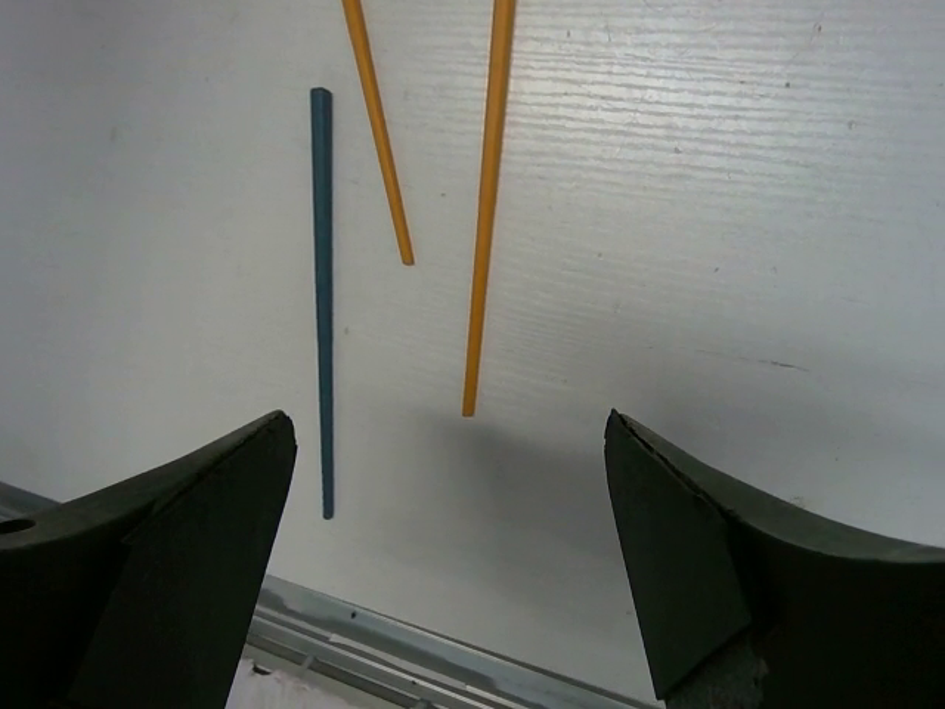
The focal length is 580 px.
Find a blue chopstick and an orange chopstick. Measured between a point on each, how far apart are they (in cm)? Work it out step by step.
Blue chopstick: at (319, 95), depth ≈ 22.7 cm
Orange chopstick: at (386, 170), depth ≈ 22.7 cm
Gap across the image ≈ 4.0 cm
Depth gap = 22.7 − 22.7 = 0.0 cm
Total distance = √(gap across the image² + depth gap²) = √(4.0² + 0.0²) = 4.0 cm
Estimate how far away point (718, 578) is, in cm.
8.2
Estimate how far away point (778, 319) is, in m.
0.201
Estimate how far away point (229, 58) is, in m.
0.239
